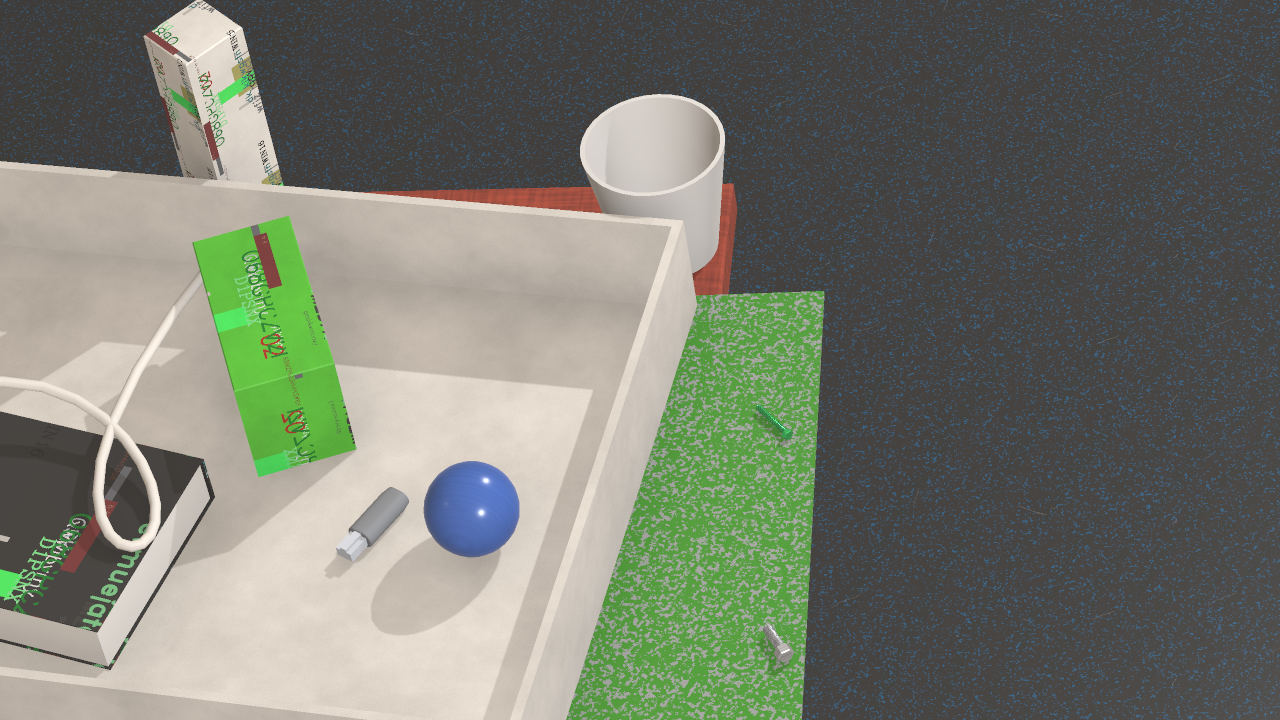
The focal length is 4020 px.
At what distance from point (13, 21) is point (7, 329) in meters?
1.381

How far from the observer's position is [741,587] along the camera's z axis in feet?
7.681

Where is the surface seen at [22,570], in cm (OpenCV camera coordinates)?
(-36.4, 12.4, 236.7)

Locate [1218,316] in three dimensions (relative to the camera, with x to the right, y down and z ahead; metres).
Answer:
(0.494, -0.037, 3.430)

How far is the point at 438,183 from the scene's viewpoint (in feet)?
12.009

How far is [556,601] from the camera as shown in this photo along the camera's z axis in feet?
7.391

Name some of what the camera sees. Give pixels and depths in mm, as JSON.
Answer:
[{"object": "ball", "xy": [471, 509], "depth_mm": 2338}, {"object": "bolt", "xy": [779, 646], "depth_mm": 2295}]

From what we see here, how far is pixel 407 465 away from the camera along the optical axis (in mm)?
2435

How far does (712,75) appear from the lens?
3.714 m

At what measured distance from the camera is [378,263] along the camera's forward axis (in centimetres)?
253.6

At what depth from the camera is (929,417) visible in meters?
3.391

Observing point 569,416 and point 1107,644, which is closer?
point 569,416

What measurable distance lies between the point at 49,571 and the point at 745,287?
1.253 metres

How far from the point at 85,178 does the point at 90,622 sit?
342 millimetres

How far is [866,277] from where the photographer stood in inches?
138.29

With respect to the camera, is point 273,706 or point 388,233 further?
point 388,233

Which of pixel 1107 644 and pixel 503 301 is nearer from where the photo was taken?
pixel 503 301

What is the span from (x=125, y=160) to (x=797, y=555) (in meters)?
1.523
